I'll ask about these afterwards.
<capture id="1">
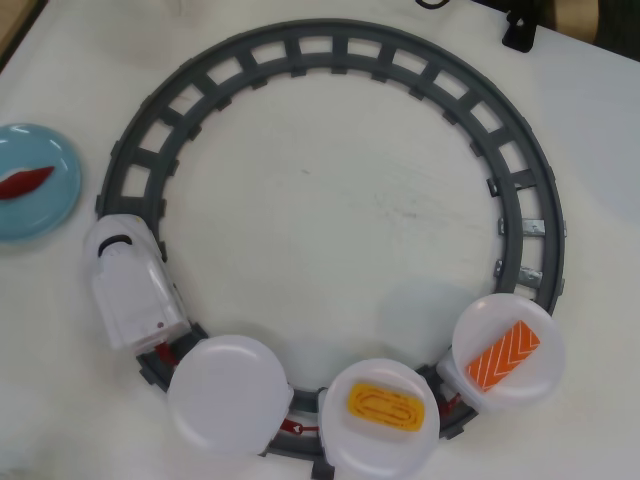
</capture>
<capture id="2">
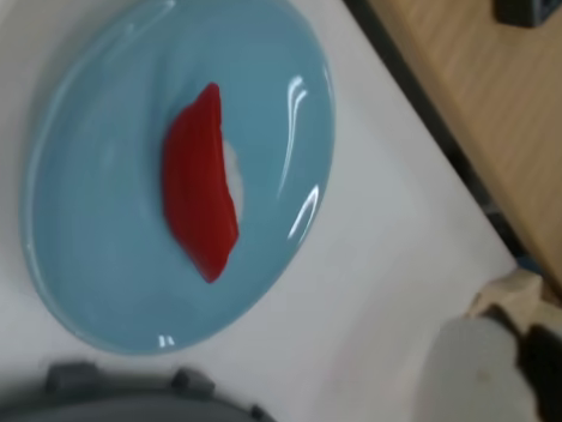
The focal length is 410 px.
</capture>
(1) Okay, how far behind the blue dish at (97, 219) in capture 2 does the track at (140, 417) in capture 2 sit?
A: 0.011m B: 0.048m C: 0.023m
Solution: C
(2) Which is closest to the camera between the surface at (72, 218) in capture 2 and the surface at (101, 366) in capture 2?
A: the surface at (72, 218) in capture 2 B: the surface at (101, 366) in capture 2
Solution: A
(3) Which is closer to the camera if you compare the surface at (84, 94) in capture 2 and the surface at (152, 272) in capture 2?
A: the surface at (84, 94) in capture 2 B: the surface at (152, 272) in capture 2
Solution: A
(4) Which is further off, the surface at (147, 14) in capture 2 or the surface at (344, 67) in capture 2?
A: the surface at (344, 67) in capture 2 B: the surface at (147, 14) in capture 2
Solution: A
